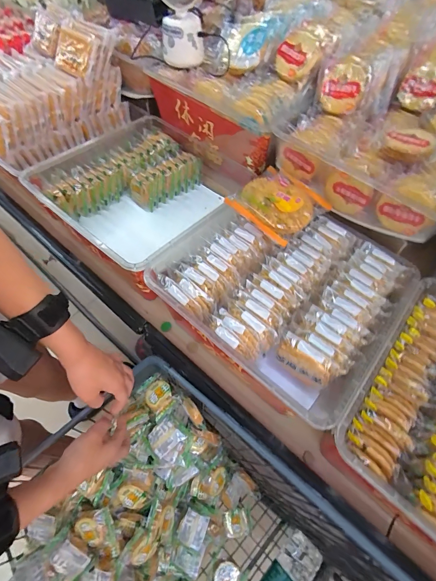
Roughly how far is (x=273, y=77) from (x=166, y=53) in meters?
0.199

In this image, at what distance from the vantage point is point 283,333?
35.4cm

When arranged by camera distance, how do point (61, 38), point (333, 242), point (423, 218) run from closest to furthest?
point (423, 218), point (333, 242), point (61, 38)

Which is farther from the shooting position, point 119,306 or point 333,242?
point 119,306

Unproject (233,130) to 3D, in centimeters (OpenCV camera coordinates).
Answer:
(2.7, -27.5, 48.8)

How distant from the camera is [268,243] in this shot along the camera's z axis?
429mm

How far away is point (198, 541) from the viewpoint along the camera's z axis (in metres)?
0.486

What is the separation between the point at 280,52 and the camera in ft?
1.587

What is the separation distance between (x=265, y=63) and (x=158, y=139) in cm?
24.3

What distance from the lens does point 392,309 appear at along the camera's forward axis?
0.377 meters

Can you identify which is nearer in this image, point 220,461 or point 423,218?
point 423,218

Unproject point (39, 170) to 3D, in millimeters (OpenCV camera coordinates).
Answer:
(-315, -212, 509)

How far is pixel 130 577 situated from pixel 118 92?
898 millimetres

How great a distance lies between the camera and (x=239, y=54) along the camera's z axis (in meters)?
0.512

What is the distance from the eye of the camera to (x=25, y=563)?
43.8cm

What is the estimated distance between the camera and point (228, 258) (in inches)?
16.30

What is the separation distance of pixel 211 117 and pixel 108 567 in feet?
2.440

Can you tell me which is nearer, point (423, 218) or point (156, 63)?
point (423, 218)

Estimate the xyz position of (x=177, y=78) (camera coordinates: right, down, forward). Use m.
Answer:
(-0.074, -0.388, 0.521)

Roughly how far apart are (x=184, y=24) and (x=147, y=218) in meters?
0.326

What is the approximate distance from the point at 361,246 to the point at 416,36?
1.230 feet

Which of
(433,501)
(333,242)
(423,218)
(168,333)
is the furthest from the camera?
(168,333)

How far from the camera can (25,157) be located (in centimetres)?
53.1
